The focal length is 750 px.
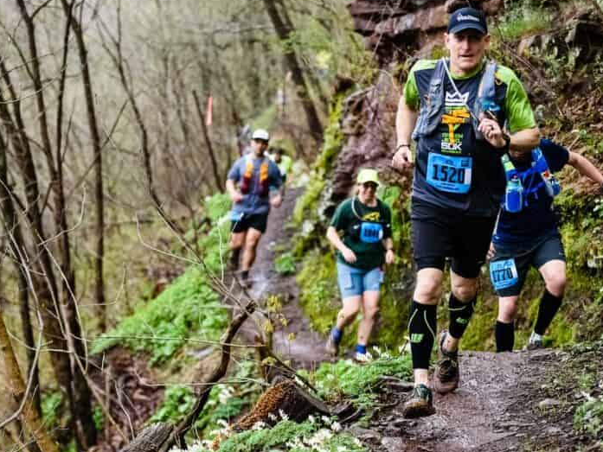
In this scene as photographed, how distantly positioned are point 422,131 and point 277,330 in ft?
26.6

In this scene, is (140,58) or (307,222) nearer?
(307,222)

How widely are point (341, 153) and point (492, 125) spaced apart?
8.75m

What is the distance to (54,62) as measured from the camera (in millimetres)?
23676

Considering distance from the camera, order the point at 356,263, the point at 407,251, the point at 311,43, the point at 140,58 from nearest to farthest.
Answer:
the point at 356,263, the point at 407,251, the point at 311,43, the point at 140,58

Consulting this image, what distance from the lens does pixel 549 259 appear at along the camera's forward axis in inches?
263

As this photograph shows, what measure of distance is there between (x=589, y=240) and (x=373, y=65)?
6.43m

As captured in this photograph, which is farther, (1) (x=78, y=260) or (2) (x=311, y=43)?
(1) (x=78, y=260)

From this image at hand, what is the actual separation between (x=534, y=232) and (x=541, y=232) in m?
0.07

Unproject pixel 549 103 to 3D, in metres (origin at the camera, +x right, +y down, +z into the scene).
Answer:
(3.38, -1.68, 10.08)

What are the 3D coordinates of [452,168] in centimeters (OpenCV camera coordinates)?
(104, -39, 509)

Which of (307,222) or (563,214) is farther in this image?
(307,222)

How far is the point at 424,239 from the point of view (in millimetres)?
5283

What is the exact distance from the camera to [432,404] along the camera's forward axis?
5.60 m

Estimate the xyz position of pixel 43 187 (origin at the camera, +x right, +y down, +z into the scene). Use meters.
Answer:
(-7.98, -1.17, 23.63)

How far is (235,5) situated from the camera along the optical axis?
81.5 feet

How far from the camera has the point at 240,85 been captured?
27878 millimetres

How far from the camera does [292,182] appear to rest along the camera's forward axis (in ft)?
70.1

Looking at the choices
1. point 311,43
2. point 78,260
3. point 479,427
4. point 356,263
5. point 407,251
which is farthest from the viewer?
point 78,260

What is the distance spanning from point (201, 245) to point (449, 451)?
1460 centimetres

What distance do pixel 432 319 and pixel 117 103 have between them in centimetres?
2222

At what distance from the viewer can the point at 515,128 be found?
16.3 ft

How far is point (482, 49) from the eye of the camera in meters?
4.98
